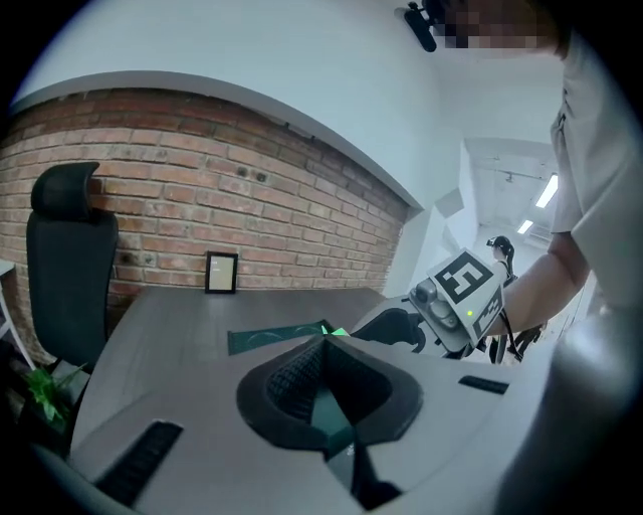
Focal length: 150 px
Q: distance camera the surface at (440, 295)
Use a full sentence.
A: Seen from the camera, the surface at (440, 295) lies at a depth of 5.9 in.
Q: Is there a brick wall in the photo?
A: Yes, there is.
Q: Estimate how far from the lens the surface at (341, 305) is. Use a full sentence.
A: From the lens, the surface at (341, 305) is about 27.6 in away.
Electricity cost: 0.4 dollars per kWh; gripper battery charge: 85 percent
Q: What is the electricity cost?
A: 0.4 dollars per kWh
Q: Determine whether the surface at (234, 175) is located at a distance greater than 9 in from the camera.
A: Yes
Q: Which of the point at (266, 339) and the surface at (335, 363) is at the greater distance from the camera? Use a full sentence.
A: Between the point at (266, 339) and the surface at (335, 363), the one lying at greater depth is the point at (266, 339).
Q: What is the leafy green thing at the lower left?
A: It is a plant with narrow green leaves.
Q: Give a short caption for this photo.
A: Wide-angle gripper view of an office desk
